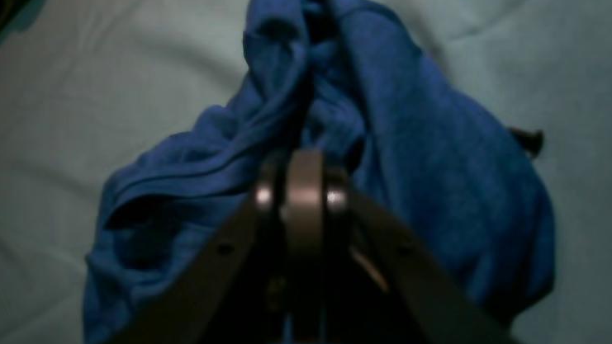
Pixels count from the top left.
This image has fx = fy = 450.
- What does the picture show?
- A dark gripper in front of a bunched-up blue cloth on a grey surface.
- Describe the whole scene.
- A crumpled dark blue cloth lies bunched up on a plain greyish surface. A dark, blurry gripper reaches in from the bottom of the view, and a small dark object pokes out by the cloth's right side. The lighting is dim.
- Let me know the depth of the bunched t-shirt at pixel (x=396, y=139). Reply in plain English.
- Estimated at 0.192 m.
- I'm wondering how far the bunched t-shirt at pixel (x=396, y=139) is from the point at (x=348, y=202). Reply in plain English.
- My estimate is 0.104 m.
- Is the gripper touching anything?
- The dark gripper appears to be over or against the crumpled blue cloth, but it's too dim and blurry to tell whether it's gripping it.
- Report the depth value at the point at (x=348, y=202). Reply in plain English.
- Depth: 0.094 m.
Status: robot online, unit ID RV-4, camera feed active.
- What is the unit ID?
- RV-4
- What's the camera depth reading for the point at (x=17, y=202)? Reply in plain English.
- Depth: 0.459 m.
